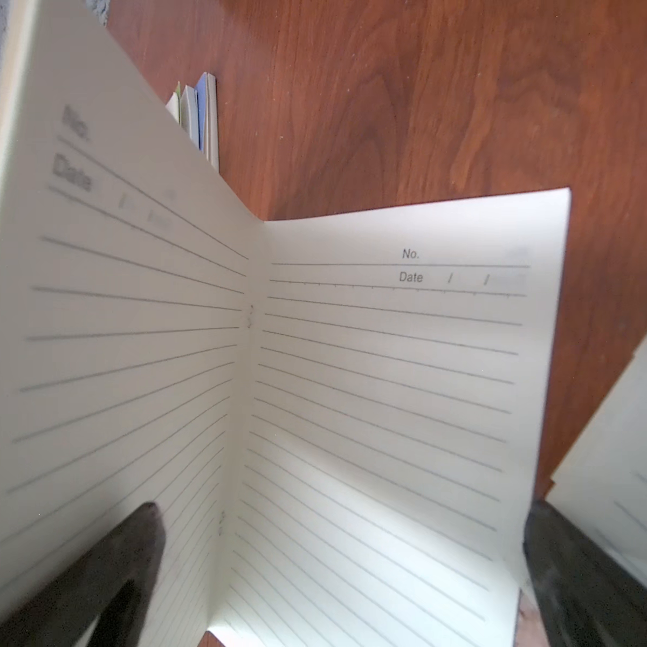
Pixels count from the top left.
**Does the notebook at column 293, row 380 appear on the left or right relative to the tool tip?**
left

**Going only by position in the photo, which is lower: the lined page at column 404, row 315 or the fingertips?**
the fingertips

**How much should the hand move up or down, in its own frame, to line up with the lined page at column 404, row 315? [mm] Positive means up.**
30

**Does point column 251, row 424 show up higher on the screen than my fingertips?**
yes

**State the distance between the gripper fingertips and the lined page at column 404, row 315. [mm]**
66

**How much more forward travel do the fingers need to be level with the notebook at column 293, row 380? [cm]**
7.3

